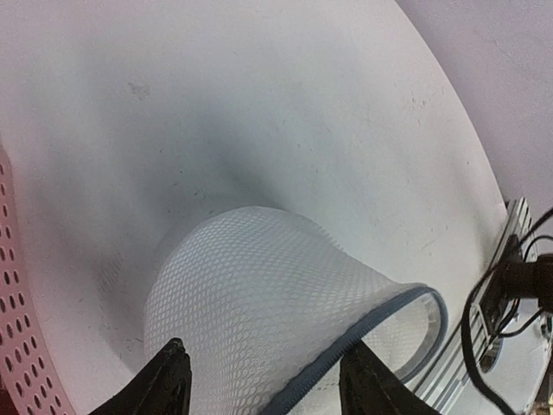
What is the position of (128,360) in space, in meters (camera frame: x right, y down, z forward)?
(-0.104, 0.115, 0.179)

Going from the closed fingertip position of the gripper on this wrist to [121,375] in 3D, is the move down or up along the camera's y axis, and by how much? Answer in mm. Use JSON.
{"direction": "down", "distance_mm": 75}

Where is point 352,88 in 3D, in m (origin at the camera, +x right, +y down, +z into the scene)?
(0.095, -0.132, 0.314)

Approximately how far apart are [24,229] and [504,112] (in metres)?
0.682

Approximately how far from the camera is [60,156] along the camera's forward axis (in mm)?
184

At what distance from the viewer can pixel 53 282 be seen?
16.7 cm

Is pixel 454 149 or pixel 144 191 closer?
pixel 144 191

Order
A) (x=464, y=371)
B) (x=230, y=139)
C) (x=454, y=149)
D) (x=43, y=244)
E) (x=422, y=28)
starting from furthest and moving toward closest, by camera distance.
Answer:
(x=422, y=28) → (x=454, y=149) → (x=464, y=371) → (x=230, y=139) → (x=43, y=244)

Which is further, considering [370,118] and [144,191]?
[370,118]

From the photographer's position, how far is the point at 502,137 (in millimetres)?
429

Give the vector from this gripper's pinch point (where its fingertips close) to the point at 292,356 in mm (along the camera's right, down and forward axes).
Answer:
(9, 0, -2)

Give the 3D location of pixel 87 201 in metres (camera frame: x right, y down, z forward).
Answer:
(-0.133, -0.002, 0.188)

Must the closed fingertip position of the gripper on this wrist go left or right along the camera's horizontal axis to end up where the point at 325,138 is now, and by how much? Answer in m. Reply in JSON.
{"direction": "right", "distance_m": 0.056}

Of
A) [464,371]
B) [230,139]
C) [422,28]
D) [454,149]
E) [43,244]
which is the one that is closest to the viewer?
[43,244]

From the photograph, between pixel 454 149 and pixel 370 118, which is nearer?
pixel 370 118

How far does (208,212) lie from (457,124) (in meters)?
0.424

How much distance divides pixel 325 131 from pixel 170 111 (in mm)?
149

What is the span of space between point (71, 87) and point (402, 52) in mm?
433

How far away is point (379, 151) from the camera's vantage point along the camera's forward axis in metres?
0.312

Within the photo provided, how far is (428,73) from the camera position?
0.400 metres

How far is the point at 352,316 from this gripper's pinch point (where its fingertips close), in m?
0.033

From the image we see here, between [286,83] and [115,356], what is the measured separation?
0.283 m

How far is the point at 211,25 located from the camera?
0.255m

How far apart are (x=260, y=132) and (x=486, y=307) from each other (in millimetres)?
406

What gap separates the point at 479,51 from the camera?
15.15 inches

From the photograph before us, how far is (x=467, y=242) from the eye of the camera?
0.366 m

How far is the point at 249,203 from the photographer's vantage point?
239 mm
